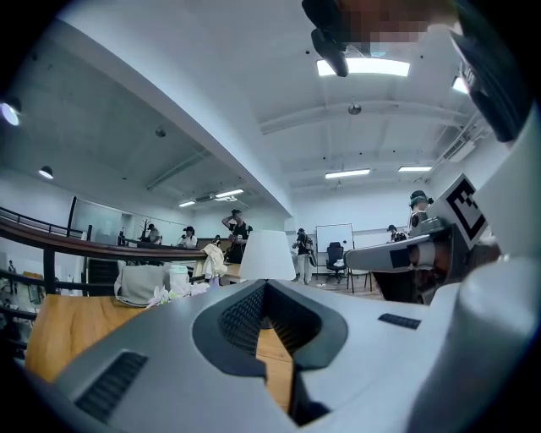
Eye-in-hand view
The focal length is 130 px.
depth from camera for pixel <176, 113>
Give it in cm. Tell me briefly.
From the viewpoint of this photo, pixel <176, 113> is 80.0 centimeters away.
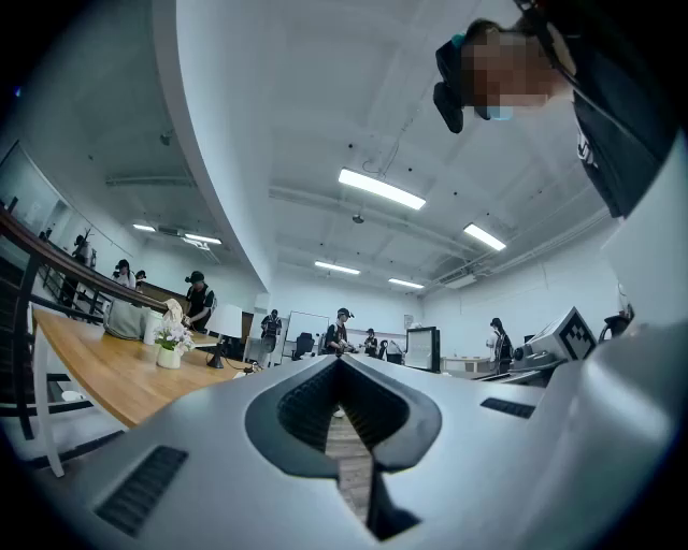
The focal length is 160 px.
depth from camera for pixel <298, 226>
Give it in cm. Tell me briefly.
From the viewpoint of this photo, pixel <298, 226> is 370.5 centimeters away.
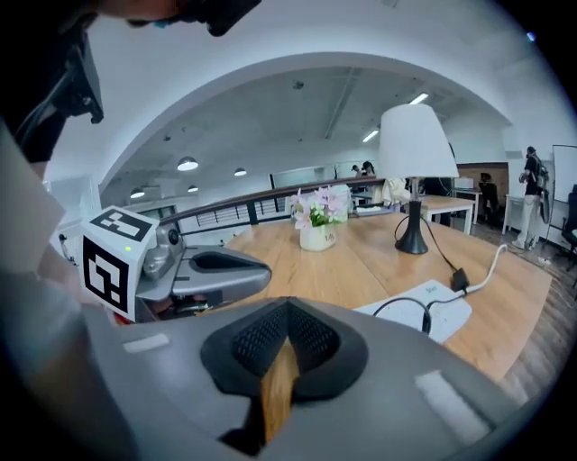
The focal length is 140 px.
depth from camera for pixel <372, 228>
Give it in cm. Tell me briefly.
From the viewpoint of this photo, pixel <372, 228> is 52.0 centimeters away.
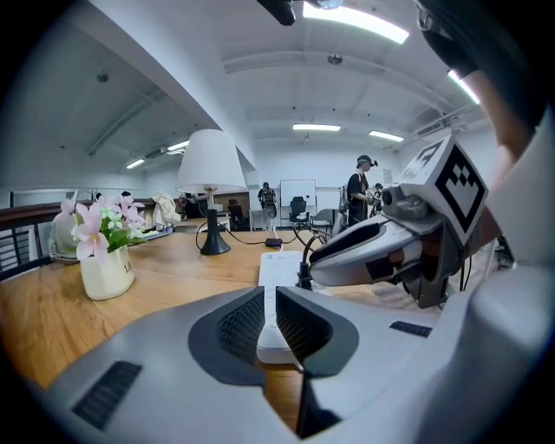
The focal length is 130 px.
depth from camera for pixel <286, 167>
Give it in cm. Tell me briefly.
From the viewpoint of this photo, pixel <286, 167> is 416.0 centimeters away.
